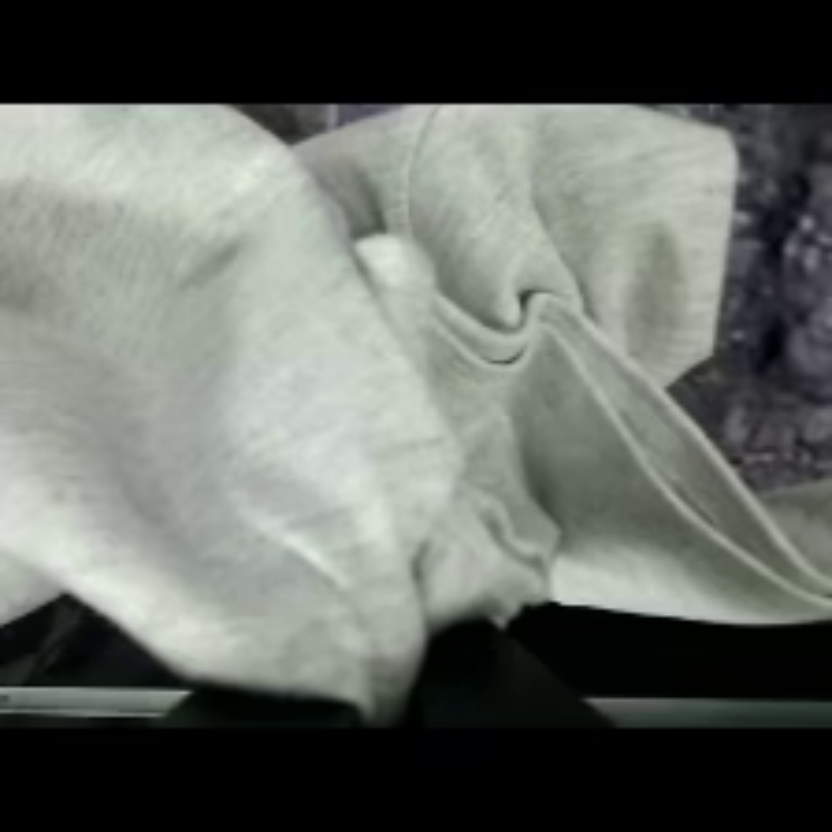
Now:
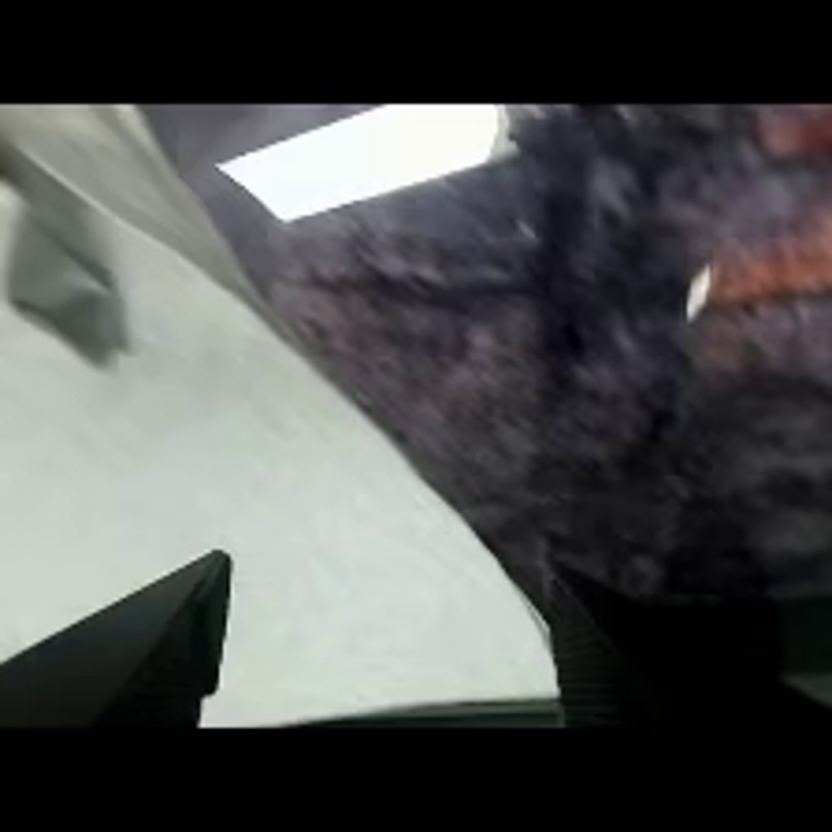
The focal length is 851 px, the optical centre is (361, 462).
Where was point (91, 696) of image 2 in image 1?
on the gripper
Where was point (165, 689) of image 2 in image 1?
on the gripper
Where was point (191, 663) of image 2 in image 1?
on the gripper
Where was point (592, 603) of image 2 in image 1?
on the gripper
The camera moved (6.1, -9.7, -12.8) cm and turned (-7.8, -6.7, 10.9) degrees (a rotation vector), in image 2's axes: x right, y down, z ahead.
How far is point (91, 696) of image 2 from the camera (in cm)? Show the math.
Match in image 1: it moves with the camera, so can't triangulate
Estimated depth ≈ 10.5 cm
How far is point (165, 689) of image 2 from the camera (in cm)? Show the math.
Match in image 1: it moves with the camera, so can't triangulate
Estimated depth ≈ 13.1 cm
